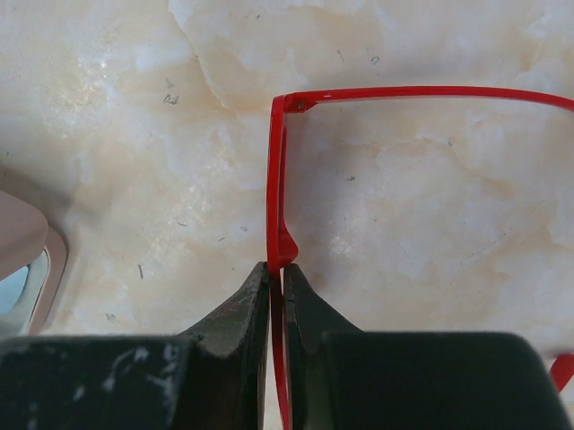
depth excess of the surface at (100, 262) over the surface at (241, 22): 2.7 cm
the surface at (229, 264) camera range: 17.1 cm
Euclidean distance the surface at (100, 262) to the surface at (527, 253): 20.8 cm
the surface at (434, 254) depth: 16.9 cm
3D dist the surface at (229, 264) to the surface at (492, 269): 12.9 cm
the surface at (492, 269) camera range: 17.0 cm
